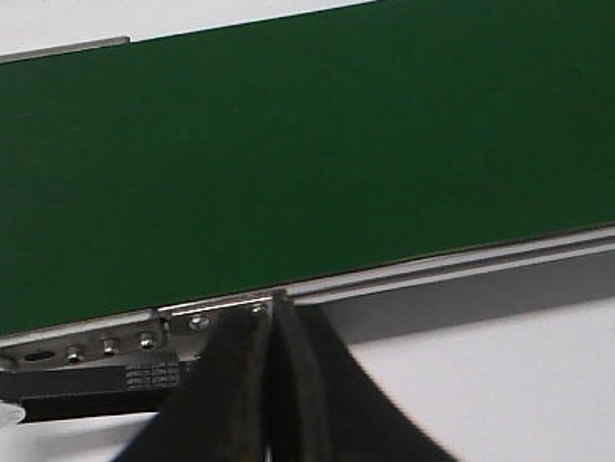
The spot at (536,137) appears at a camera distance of thirty-four centimetres.
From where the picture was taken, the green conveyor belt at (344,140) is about thirty-four centimetres away.
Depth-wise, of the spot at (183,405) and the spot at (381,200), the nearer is the spot at (183,405).
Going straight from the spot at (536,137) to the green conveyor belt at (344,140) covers eight centimetres.
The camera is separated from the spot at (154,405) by thirty-two centimetres.
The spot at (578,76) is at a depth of thirty-six centimetres.
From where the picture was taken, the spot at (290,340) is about ten centimetres away.
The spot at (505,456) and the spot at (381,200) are twelve centimetres apart.
